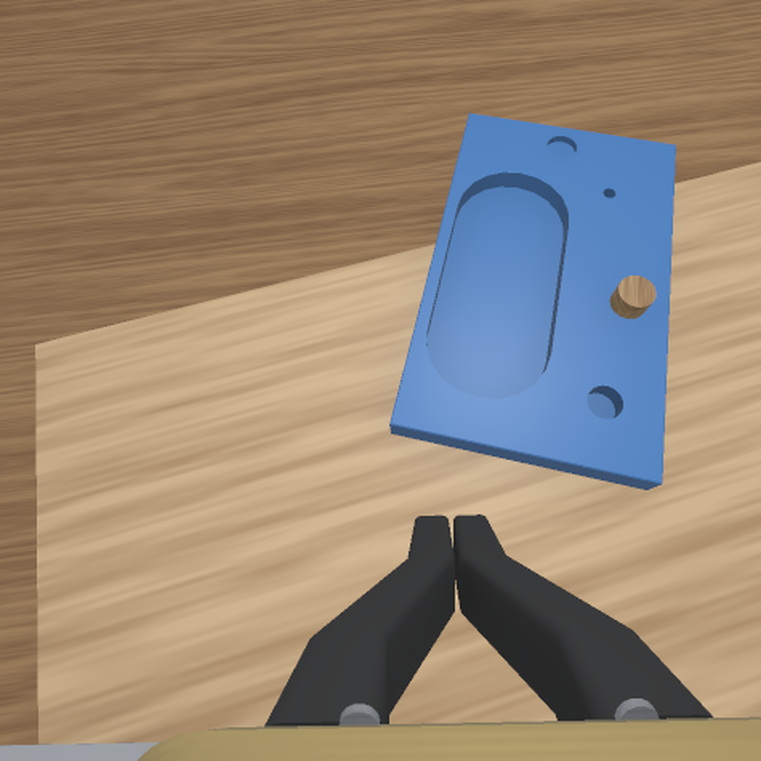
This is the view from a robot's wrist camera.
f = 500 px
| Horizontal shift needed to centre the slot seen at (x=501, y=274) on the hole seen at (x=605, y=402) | 7cm |
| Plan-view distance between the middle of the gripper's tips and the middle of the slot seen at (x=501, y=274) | 11cm |
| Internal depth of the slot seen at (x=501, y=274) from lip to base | 1cm |
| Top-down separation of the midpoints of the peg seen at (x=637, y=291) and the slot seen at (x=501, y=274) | 5cm |
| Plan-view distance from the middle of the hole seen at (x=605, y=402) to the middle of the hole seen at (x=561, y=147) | 13cm |
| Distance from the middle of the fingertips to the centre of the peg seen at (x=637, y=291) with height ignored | 12cm |
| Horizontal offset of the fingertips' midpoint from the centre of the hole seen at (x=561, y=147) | 19cm |
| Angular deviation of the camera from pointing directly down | 22 deg |
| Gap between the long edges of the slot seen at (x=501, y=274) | 5cm |
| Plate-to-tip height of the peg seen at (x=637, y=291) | 1cm |
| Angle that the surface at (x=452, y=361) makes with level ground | 0 deg |
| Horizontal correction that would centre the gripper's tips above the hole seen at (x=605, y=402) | 8cm |
